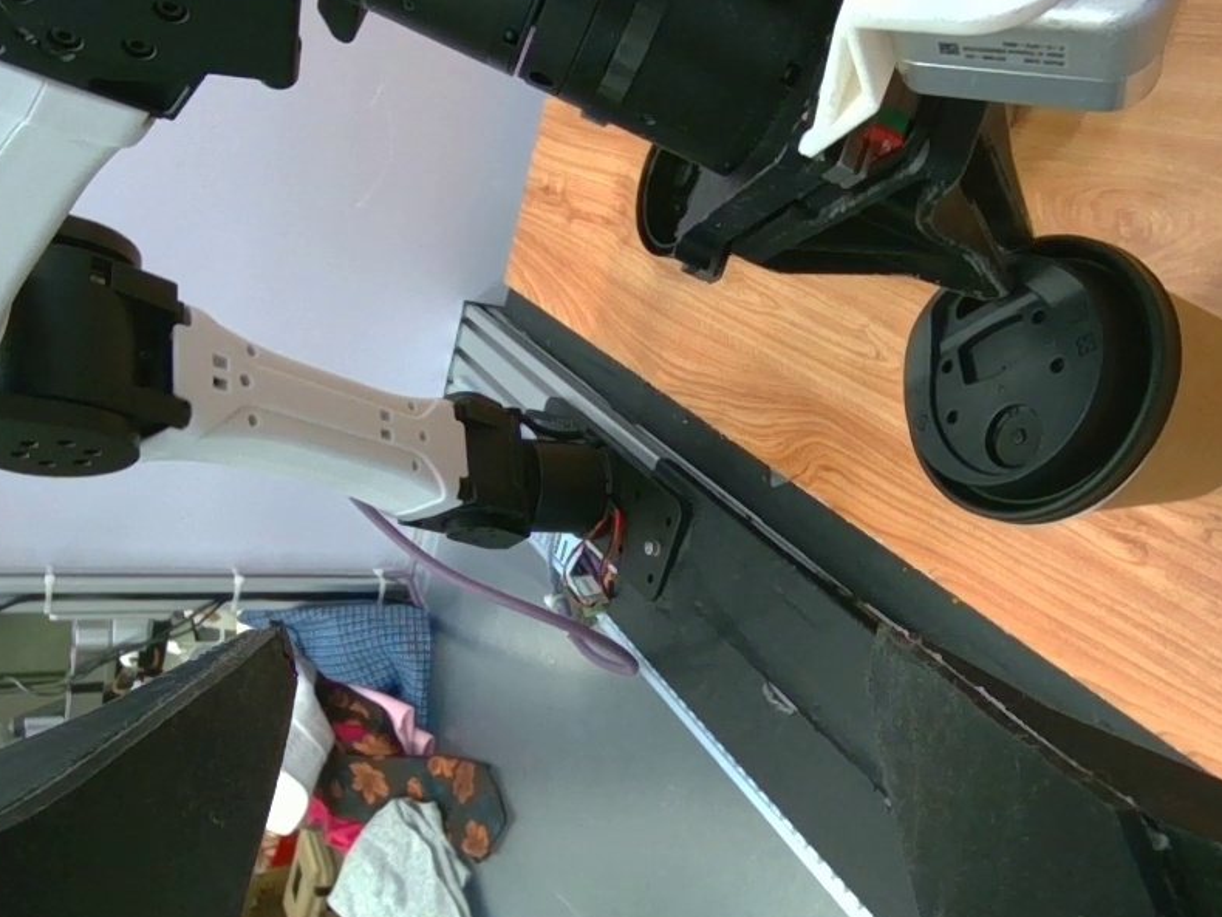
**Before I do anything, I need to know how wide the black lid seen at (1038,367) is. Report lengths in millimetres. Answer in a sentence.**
In reality, the black lid seen at (1038,367) is 82 mm wide.

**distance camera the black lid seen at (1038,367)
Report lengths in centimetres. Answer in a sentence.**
In camera coordinates, the black lid seen at (1038,367) has a depth of 29.3 cm.

